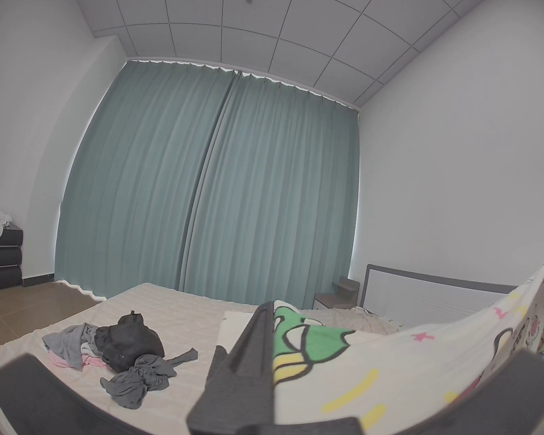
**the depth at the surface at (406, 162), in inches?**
51.3 in

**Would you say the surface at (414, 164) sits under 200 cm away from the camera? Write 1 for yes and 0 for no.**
1

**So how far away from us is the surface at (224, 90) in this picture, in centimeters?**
176.3 cm

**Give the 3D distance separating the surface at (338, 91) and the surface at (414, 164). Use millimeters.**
1435 mm

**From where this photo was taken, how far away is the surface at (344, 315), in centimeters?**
123.9 cm

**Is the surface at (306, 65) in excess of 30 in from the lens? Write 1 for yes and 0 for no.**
1

